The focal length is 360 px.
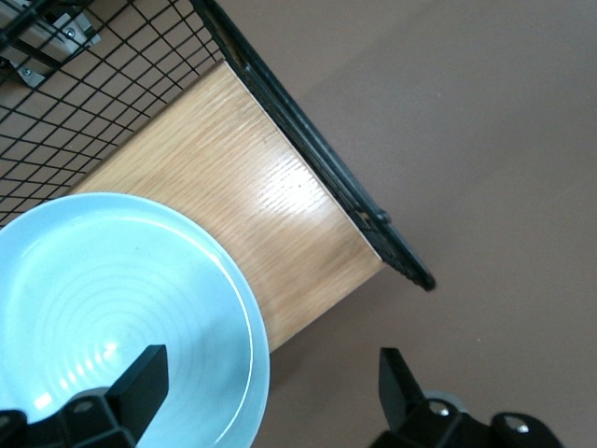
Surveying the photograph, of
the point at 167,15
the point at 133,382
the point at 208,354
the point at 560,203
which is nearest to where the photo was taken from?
the point at 133,382

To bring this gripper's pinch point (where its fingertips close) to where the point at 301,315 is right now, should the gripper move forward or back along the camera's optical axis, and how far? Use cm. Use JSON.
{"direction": "forward", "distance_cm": 4.6}

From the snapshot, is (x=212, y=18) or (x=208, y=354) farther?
(x=208, y=354)

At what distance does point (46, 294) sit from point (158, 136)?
0.115m

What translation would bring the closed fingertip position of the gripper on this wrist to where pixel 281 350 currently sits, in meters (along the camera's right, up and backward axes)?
(-0.010, -0.070, -0.209)

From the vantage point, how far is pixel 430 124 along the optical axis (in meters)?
0.355

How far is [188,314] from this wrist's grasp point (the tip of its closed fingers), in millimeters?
70

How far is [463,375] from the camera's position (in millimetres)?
359

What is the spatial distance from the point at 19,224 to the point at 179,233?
0.087 meters

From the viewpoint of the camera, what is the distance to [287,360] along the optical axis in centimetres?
37.3

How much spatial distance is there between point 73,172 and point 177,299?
0.272m

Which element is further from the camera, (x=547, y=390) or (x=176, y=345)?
(x=547, y=390)

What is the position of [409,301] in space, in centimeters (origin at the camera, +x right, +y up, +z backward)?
(10.9, -7.6, -36.2)

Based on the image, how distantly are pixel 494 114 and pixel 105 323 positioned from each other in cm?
37.4

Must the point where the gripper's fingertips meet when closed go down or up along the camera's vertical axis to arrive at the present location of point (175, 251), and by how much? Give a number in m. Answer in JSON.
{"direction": "up", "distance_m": 0.045}

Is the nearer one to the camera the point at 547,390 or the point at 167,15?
the point at 547,390

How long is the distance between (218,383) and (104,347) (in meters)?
0.073

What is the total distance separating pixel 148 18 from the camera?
1.242ft

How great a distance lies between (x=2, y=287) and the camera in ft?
0.678

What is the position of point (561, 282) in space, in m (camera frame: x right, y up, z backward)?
(0.254, -0.056, -0.349)

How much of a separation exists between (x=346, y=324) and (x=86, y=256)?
0.247m

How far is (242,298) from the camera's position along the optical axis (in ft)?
0.651

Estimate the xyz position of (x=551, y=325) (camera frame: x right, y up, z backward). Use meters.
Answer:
(0.246, -0.098, -0.351)

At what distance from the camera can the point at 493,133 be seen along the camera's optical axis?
35.1 cm

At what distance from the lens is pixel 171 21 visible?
37.8cm

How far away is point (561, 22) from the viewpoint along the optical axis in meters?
0.343

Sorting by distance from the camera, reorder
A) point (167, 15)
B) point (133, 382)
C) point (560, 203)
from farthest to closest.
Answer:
point (167, 15) > point (560, 203) > point (133, 382)
